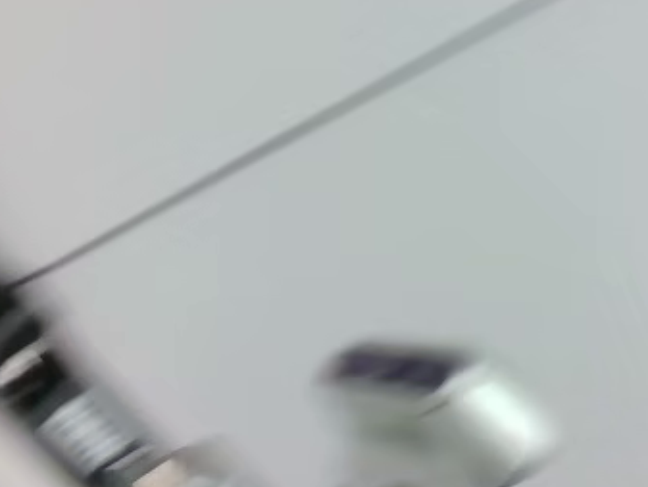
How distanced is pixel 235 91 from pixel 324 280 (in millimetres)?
119

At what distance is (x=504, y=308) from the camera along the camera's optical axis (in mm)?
698

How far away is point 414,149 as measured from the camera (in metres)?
0.669

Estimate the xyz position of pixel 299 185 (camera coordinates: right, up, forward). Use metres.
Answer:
(-0.014, 0.033, 0.669)

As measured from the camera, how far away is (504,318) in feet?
2.294

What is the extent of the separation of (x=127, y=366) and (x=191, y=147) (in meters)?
0.131

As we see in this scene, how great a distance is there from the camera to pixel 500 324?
0.700m

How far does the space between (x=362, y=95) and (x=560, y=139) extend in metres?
0.119

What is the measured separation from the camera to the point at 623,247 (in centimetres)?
70.4

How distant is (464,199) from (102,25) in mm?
229

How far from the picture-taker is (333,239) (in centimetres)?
67.2

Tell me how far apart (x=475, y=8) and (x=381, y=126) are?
0.277 ft

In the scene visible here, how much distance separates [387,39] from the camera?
0.662 m

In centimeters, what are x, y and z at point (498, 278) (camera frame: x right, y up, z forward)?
(10.4, -2.1, 69.3)

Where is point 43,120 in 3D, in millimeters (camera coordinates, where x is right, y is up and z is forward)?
(-160, 70, 668)

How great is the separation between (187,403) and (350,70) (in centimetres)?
21.2

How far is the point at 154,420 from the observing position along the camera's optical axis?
678mm

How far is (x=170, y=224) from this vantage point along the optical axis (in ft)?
2.198
